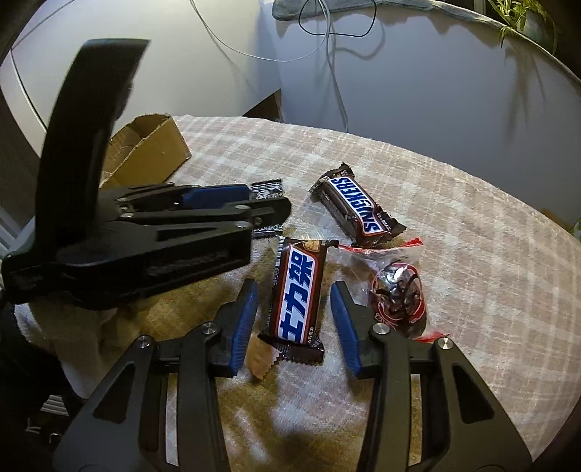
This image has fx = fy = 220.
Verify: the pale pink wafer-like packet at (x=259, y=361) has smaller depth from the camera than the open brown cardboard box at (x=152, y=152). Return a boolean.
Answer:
True
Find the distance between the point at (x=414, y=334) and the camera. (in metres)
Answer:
0.093 metres.
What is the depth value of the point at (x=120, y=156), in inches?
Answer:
11.4 inches.
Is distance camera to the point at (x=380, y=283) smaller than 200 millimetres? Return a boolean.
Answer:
True
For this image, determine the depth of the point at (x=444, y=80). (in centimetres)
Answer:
34.8 centimetres.
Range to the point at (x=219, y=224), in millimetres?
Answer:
90 millimetres.
